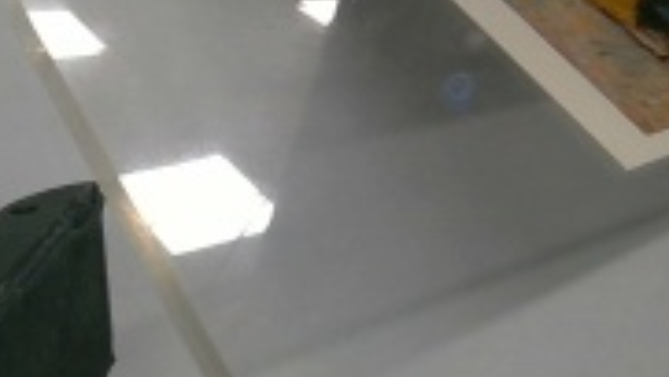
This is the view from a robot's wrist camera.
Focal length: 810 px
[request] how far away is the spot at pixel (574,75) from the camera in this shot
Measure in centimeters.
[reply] About 14.0 cm.
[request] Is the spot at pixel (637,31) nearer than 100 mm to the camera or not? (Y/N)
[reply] N.
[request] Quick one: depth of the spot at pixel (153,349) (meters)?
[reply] About 0.130 m.
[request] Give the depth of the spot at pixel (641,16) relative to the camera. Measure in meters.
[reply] About 0.178 m.
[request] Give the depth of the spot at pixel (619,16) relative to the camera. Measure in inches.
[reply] About 6.8 in.
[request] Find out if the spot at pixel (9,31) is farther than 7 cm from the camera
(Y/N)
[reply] Y.
